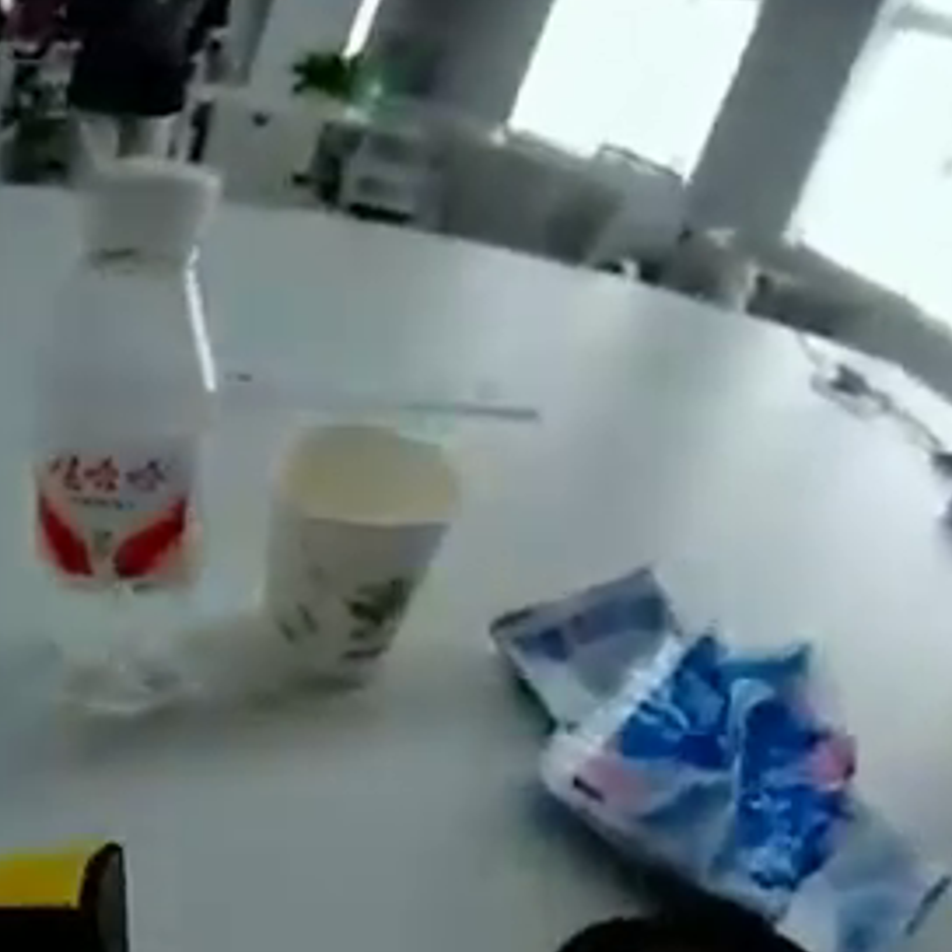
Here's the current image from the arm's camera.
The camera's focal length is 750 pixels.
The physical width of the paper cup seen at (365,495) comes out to 5.5 cm.
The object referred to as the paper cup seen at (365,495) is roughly 9.7 cm long.
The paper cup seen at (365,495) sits 28.2 cm from the camera.
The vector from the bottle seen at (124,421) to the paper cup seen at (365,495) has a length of 12.0 cm.
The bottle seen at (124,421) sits 17.0 cm from the camera.
